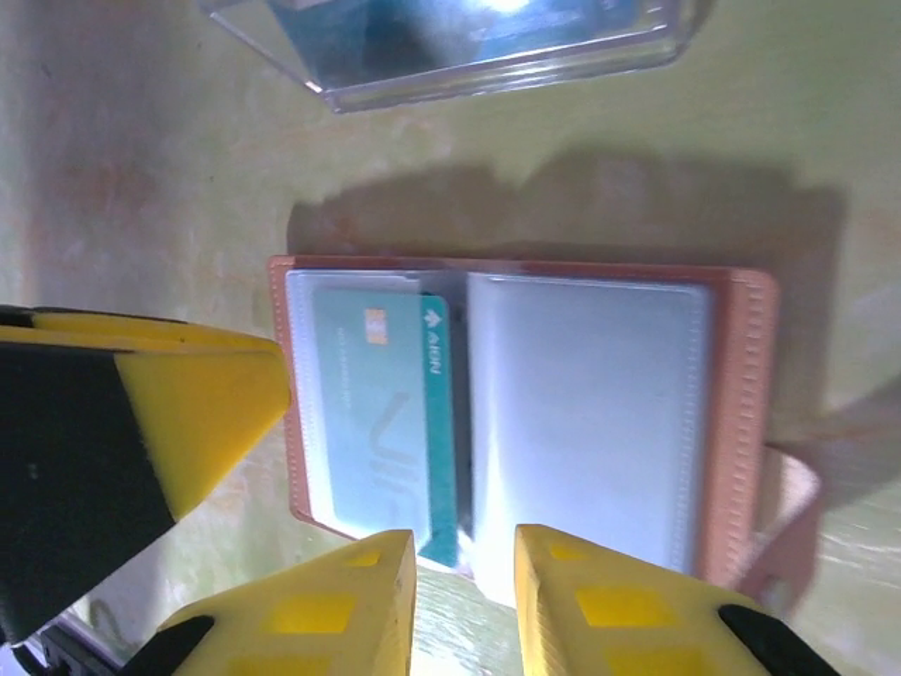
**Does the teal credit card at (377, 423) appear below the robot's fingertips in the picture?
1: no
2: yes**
1: no

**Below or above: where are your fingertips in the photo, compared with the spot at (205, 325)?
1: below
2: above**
1: below

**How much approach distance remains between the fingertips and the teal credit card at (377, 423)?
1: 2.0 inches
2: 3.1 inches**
2: 3.1 inches

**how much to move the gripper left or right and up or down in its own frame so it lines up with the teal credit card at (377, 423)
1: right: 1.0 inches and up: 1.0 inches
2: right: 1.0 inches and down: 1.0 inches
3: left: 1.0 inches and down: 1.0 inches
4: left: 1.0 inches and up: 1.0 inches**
3: left: 1.0 inches and down: 1.0 inches

